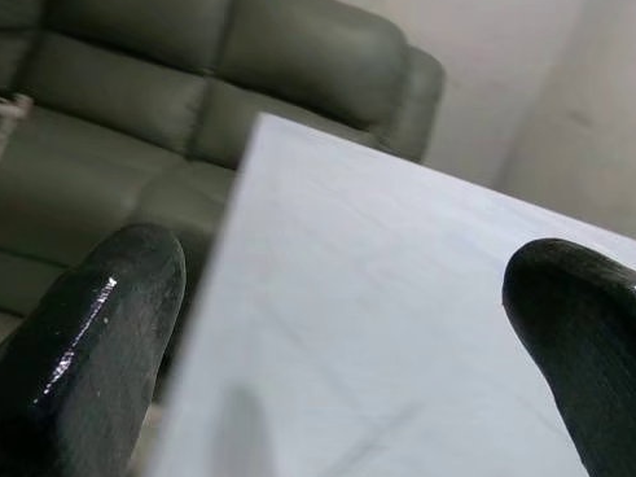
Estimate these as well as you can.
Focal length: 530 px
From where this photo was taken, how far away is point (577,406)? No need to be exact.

8 cm

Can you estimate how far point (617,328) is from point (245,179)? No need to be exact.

44 cm

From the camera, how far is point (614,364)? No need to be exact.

7 cm

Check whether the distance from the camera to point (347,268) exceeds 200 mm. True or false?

true

